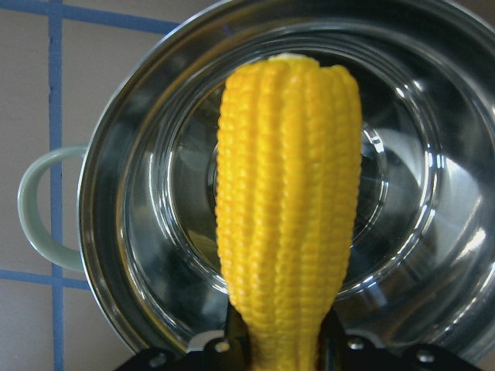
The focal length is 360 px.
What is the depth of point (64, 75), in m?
0.285
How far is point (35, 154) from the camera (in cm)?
30.5
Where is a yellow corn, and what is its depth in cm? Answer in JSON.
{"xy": [288, 208], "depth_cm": 11.2}
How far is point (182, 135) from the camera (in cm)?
23.2
